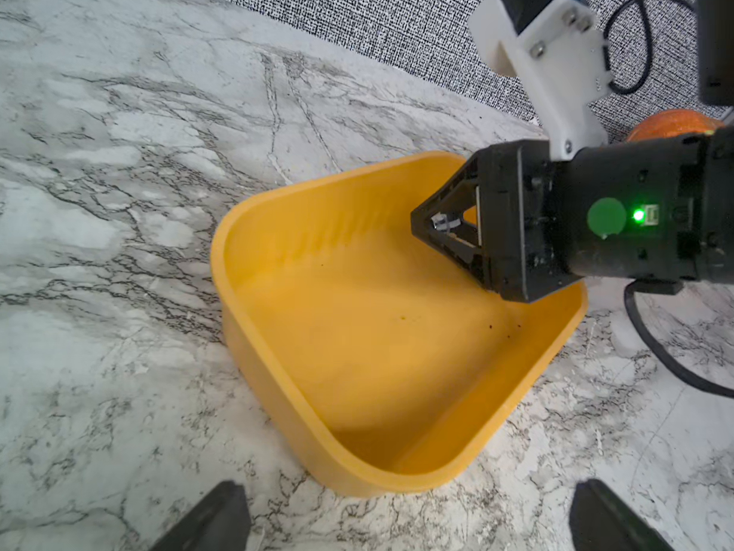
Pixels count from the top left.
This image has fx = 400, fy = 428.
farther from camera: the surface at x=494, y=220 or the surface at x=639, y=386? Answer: The surface at x=639, y=386.
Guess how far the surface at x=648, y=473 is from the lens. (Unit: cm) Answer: 27.9 cm.
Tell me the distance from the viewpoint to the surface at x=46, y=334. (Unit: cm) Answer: 20.0 cm.
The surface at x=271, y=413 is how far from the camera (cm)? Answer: 19.7 cm.
